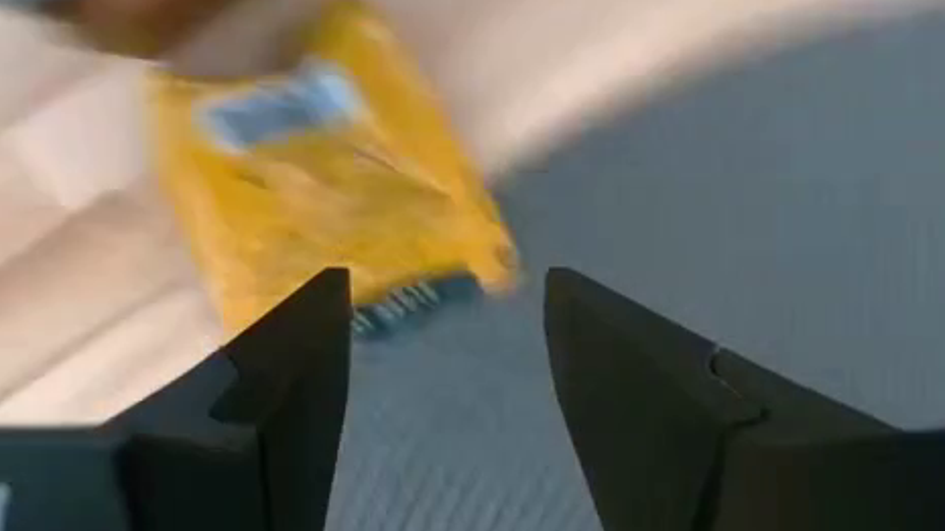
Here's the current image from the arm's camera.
(1) Relative to my fingertips, how far to the side is the yellow sachet at (326, 171)? I need it in cm. Reply in plain English.
Solution: Roughly 2.4 cm left for the yellow sachet at (326, 171).
(2) How much does the wrist need to advance for the fingertips to be even with the yellow sachet at (326, 171)? I need it in cm. Reply in plain English.
Solution: About 3.2 cm along the axis.
(3) In the image seen by the wrist camera, must the arm shift upward or downward to aim at the yellow sachet at (326, 171)? Reply in plain English.
Solution: The gripper should go up.
